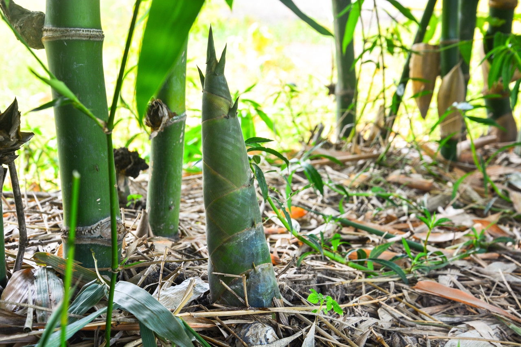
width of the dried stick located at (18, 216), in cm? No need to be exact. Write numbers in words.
One centimetre.

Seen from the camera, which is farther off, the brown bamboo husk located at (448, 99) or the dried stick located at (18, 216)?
The brown bamboo husk.

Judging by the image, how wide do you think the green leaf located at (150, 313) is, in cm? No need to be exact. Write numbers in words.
Three centimetres.

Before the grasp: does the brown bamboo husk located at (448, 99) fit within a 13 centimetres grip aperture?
Yes.

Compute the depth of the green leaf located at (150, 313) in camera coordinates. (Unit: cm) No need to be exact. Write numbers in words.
Fifty-five centimetres.

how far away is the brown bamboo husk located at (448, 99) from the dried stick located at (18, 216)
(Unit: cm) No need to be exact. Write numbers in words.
One hundred twenty-five centimetres.

